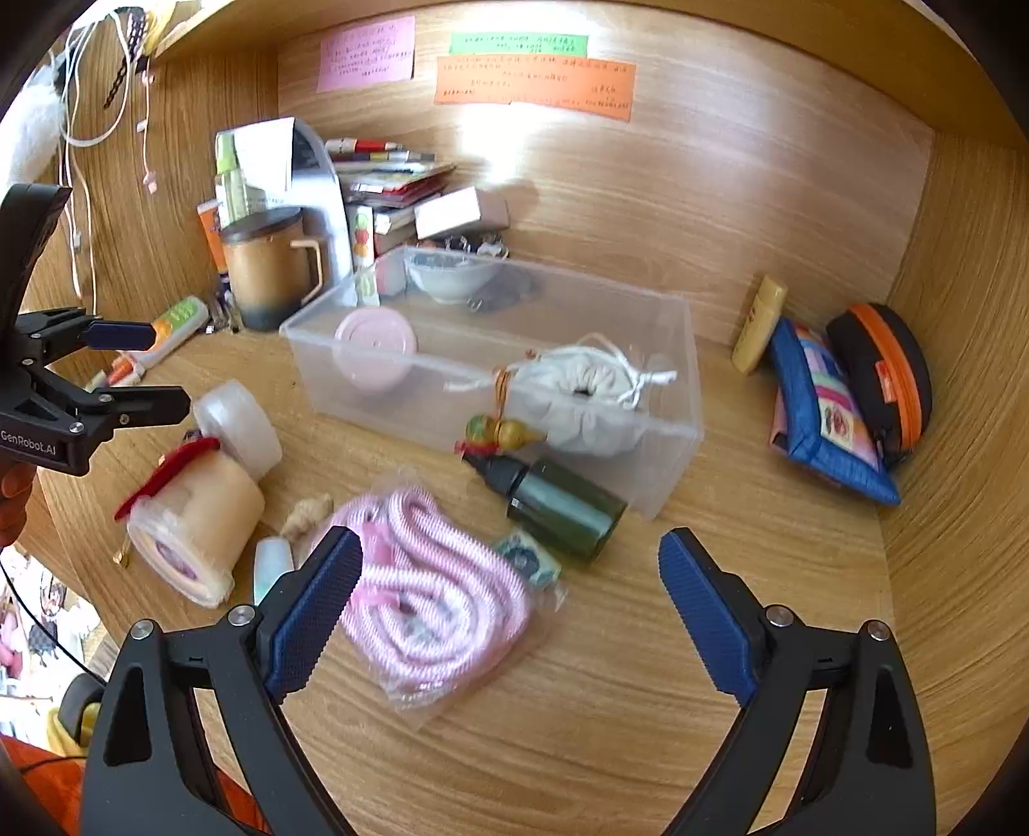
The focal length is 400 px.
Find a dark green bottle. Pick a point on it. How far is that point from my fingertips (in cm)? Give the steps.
Where the fingertips would meet: pixel (511, 537), depth ≈ 12.9 cm
Dark green bottle: pixel (559, 506), depth ≈ 19.6 cm
Forward = object depth - fingertip depth = 19.6 - 12.9 = 6.7 cm
Right of the fingertips ≈ 2.5 cm
Down from the fingertips ≈ 0.3 cm
Distance = √(forward² + right² + down²) = √(6.7² + 2.5² + 0.3²) = 7.2 cm
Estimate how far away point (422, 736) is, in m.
0.137
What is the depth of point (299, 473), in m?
0.238
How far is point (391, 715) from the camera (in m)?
0.142
